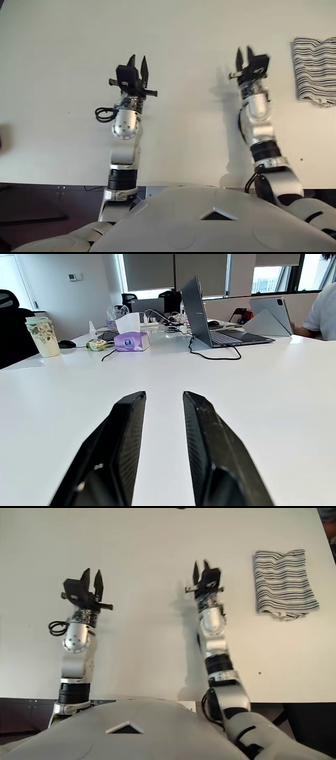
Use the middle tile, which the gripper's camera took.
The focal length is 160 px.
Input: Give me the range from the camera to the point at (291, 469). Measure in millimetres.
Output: 167 mm
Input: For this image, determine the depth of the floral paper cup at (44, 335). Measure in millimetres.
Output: 596 mm
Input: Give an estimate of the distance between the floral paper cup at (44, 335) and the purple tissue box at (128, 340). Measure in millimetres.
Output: 309 mm
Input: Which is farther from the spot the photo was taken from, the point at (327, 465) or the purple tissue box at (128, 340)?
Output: the purple tissue box at (128, 340)
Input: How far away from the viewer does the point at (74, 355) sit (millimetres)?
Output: 695 mm
